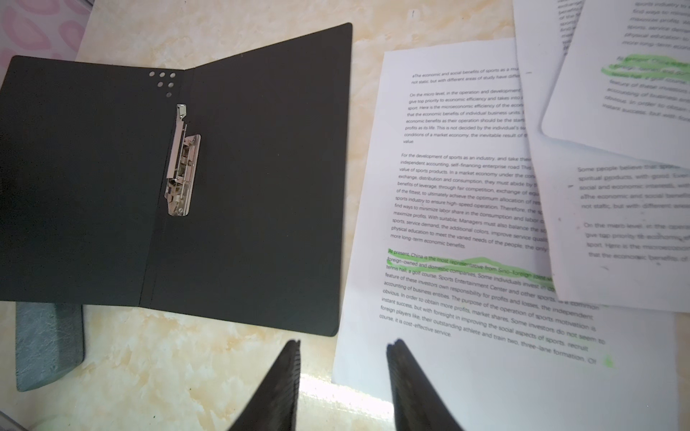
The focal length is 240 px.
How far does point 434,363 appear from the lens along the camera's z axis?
0.184 meters

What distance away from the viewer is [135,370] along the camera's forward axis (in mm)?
277

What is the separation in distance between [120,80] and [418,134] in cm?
45.5

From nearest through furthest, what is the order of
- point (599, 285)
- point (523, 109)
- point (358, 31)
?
point (599, 285), point (523, 109), point (358, 31)

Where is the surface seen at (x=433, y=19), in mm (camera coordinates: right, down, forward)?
(90, -183, 240)

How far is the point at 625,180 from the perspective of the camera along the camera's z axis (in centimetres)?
16.8

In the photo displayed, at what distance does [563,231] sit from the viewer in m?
0.174

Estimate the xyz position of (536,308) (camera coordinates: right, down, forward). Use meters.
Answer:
(0.137, 0.061, 0.171)

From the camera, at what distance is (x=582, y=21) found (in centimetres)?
19.7

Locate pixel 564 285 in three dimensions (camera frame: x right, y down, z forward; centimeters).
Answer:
(15.4, 4.5, 16.8)

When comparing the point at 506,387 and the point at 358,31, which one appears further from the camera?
the point at 358,31

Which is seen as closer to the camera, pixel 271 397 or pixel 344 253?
pixel 271 397

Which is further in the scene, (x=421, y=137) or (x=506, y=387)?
(x=421, y=137)

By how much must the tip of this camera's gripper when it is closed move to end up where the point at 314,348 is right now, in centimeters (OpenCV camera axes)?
(-2.4, 6.0, 12.1)

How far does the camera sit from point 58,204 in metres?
0.336

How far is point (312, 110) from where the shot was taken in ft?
0.866

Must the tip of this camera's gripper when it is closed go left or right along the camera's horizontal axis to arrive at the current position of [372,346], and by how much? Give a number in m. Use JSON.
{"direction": "right", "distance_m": 0.025}

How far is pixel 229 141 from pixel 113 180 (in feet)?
0.631

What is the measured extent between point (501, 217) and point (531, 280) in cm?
4.6

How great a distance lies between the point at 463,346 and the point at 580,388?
70mm

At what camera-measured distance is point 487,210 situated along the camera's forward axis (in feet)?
0.630

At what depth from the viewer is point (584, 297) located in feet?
0.536

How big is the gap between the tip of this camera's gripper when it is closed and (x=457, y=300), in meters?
0.129

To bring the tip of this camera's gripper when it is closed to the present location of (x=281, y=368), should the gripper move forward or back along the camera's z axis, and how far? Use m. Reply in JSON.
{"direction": "back", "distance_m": 0.018}

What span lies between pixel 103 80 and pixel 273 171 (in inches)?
13.78

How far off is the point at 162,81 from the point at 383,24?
0.327m

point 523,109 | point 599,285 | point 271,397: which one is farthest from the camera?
point 523,109
